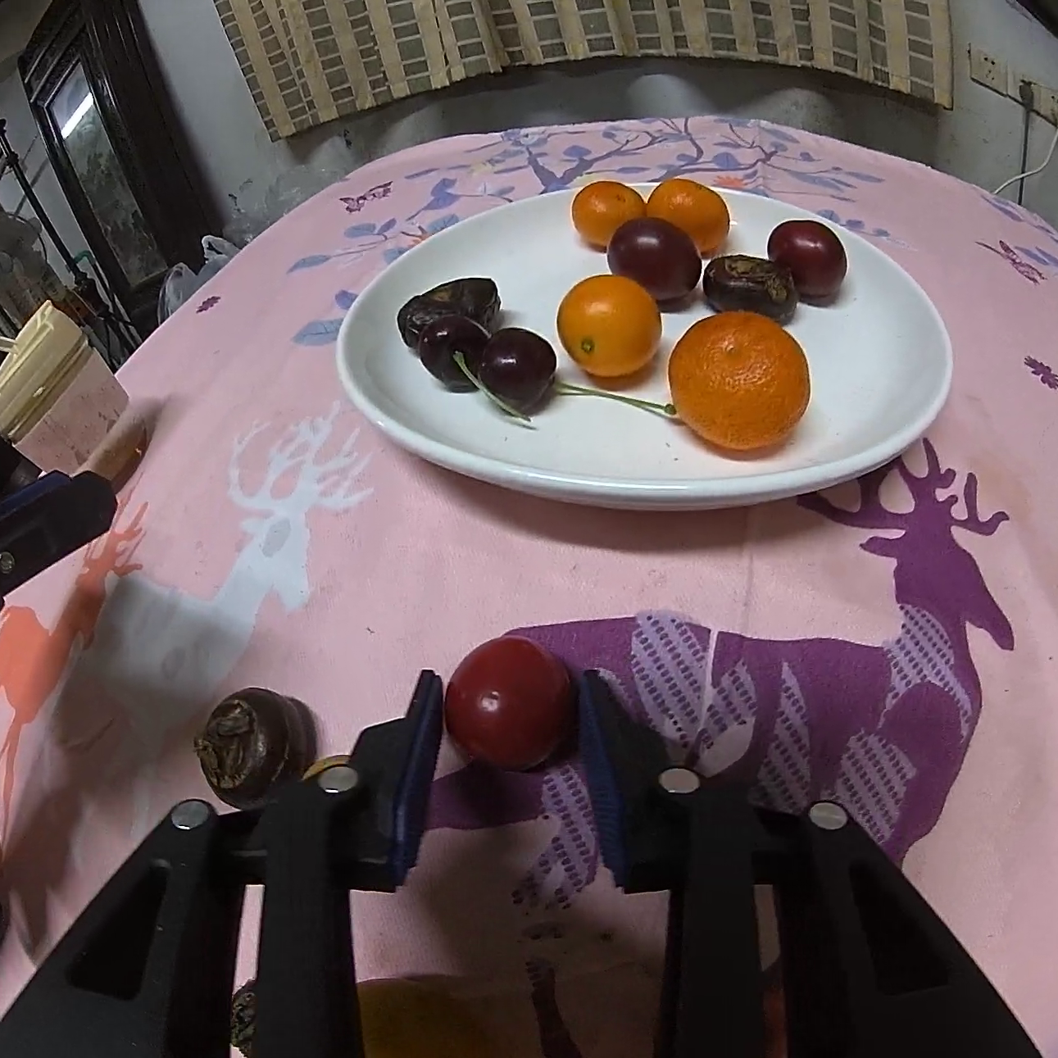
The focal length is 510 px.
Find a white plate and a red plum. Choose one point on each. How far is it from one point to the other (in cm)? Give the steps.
White plate: at (885, 410), depth ~ 13.0 cm
Red plum: at (510, 714), depth ~ 10.7 cm
Offset across the image ~ 15.1 cm
Depth offset = 13.0 - 10.7 = 2.3 cm
Straight-line distance = sqrt(offset across the image**2 + depth offset**2) = sqrt(15.1**2 + 2.3**2) = 15.3 cm
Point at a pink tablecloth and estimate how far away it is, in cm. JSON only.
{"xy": [672, 566], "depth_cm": 13.6}
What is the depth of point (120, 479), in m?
0.245
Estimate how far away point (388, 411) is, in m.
0.150
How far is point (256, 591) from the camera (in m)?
0.173
